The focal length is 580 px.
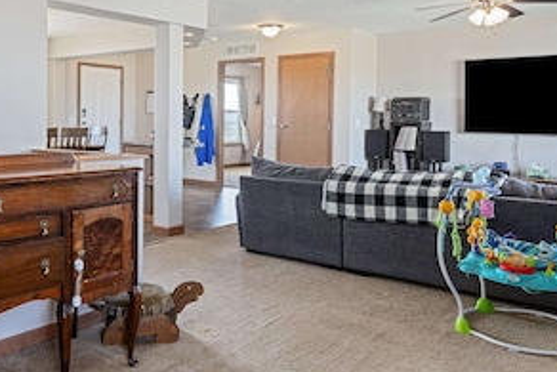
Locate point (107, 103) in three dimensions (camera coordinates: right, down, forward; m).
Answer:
(-2.88, -1.38, 9.30)

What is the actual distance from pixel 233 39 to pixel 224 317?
602 cm

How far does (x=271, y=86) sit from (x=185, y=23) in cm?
360

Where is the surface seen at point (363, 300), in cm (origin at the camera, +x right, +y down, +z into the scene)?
(51, 71, 392)

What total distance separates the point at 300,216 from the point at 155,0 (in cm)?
227

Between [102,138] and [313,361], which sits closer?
[313,361]

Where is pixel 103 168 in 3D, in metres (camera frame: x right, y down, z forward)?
(-0.83, -0.08, 2.65)

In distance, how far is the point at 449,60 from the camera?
322 inches

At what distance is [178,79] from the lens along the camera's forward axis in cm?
542

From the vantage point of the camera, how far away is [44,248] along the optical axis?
90.9 inches

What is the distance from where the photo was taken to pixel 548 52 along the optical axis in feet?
24.6

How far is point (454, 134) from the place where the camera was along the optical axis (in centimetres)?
827

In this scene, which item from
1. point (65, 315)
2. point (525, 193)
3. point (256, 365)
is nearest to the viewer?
point (65, 315)

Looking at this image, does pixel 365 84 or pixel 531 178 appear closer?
pixel 531 178

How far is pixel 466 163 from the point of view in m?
8.20

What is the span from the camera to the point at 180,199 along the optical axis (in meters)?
5.61

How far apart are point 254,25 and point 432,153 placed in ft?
9.36

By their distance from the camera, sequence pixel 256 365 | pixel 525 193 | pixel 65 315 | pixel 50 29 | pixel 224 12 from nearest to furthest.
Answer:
pixel 65 315 → pixel 256 365 → pixel 525 193 → pixel 224 12 → pixel 50 29

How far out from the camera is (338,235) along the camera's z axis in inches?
178

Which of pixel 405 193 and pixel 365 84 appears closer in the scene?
pixel 405 193

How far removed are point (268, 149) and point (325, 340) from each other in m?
6.11

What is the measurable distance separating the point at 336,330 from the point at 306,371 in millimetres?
568

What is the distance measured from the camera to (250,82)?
482 inches
